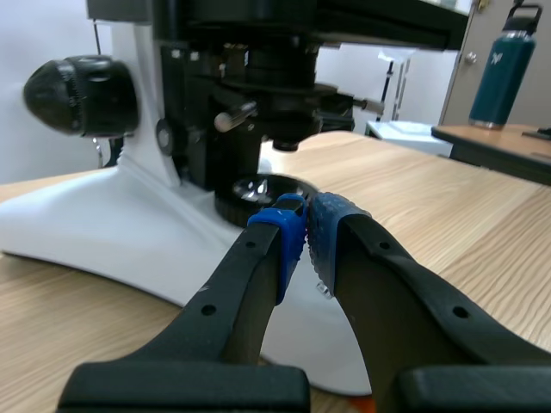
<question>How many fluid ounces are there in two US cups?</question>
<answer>There are 16 US fluid ounces in two US cups.</answer>
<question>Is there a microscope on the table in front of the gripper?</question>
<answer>Yes, a microscope is standing on the table.</answer>
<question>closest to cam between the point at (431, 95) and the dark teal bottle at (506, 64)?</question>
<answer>the dark teal bottle at (506, 64)</answer>
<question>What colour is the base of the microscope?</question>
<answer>The base of the microscope is white.</answer>
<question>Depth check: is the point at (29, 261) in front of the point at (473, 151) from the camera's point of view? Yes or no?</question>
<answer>yes</answer>
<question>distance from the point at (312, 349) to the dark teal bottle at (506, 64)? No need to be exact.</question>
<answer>1.26 m</answer>
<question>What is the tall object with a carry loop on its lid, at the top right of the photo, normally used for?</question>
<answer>It is a bottle, normally used for carrying and drinking water or other drinks.</answer>
